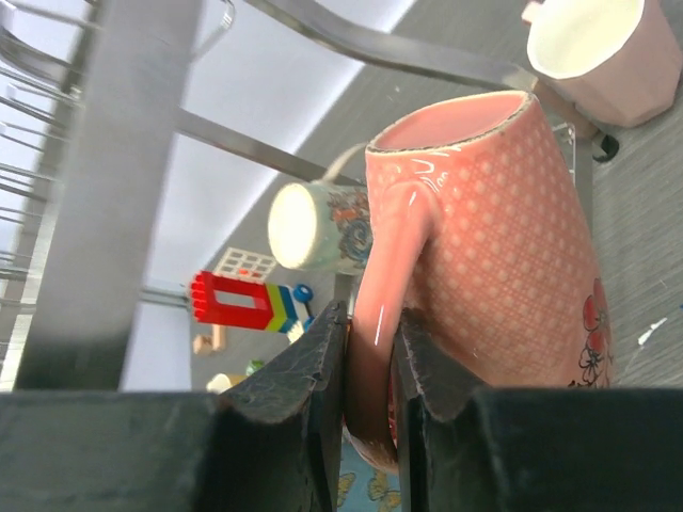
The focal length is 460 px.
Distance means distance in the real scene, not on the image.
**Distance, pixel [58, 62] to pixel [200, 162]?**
502 mm

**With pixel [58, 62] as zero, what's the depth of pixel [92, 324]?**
-207 mm

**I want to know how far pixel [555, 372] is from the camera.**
137 mm

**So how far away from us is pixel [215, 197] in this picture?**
933 mm

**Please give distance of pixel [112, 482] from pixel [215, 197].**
939 mm

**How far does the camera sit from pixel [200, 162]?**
857 mm

